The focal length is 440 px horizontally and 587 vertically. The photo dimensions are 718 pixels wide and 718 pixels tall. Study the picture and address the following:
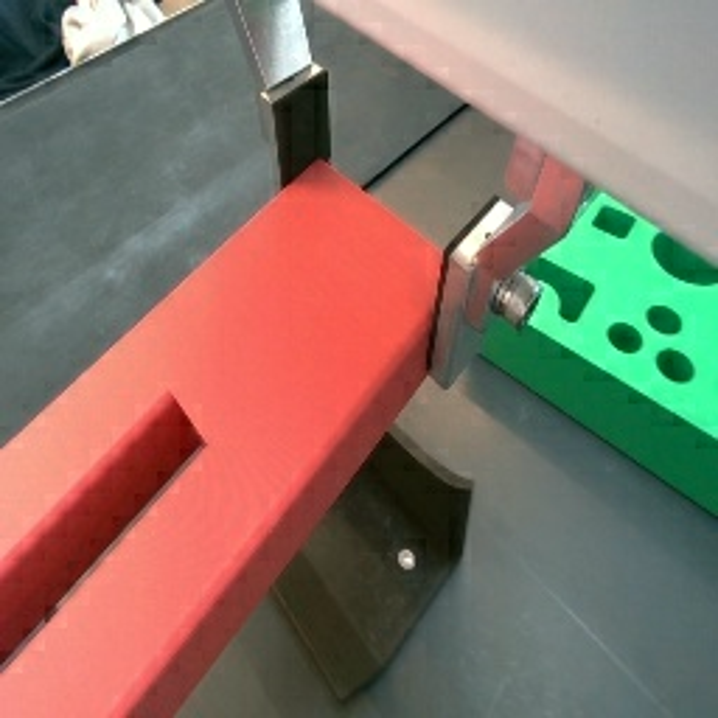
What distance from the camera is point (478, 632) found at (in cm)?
26.4

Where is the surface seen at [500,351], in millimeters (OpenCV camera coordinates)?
(120, -4, 349)

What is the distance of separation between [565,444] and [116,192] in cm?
42.0

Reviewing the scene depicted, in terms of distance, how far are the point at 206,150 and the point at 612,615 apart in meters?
0.447

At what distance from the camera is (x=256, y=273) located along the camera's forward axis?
5.14 inches

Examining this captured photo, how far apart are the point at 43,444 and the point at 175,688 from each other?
0.184 ft

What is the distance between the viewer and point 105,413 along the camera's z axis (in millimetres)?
112

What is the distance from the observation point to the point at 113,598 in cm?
9.4

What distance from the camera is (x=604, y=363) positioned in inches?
11.42

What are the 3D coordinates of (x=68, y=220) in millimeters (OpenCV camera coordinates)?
(-254, -94, 390)

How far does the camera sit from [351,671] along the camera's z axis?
0.239 m

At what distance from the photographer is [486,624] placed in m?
0.266

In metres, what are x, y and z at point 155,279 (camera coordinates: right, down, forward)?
(-0.185, -0.057, 0.412)

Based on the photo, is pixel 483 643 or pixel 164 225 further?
pixel 164 225

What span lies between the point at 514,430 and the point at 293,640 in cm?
19.3

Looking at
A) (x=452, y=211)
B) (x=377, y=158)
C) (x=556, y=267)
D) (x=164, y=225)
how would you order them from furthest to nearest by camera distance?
(x=377, y=158), (x=452, y=211), (x=164, y=225), (x=556, y=267)

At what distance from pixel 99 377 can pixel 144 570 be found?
0.044 meters

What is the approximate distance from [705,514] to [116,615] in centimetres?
34.1

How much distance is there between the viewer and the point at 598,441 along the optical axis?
31.7 centimetres

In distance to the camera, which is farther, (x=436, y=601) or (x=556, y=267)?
(x=556, y=267)

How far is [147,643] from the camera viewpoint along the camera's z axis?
0.295 ft

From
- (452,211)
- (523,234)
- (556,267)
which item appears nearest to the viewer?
(523,234)

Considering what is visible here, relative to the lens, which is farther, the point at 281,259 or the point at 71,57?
the point at 71,57
